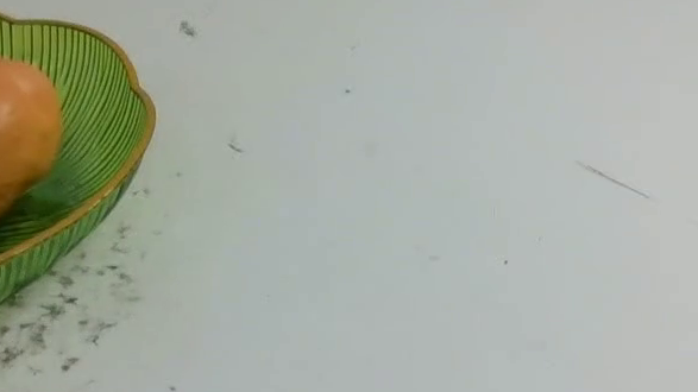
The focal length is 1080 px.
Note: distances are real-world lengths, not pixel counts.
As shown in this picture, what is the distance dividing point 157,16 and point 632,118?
26.5 cm

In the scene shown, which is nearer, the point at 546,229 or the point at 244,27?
the point at 546,229

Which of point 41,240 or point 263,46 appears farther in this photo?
point 263,46

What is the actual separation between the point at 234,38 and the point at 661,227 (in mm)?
261

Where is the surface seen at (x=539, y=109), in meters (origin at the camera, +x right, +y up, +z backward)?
(0.089, 0.040, -0.500)

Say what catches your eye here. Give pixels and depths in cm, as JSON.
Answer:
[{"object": "green plate", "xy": [99, 120], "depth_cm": 44.6}]

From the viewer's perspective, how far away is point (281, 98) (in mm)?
516

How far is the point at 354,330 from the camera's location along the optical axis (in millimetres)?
365

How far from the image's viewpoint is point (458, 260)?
0.397 metres

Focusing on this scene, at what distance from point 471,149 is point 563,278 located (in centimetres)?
10.1

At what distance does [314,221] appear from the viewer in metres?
0.423

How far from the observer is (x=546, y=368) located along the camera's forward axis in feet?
1.130

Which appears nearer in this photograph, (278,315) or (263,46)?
(278,315)

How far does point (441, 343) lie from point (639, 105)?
20.0 centimetres

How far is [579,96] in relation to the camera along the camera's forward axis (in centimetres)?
50.8

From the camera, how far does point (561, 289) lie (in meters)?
0.380

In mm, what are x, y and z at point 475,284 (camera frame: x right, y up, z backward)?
(45, -32, -385)

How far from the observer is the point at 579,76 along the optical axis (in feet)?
1.726
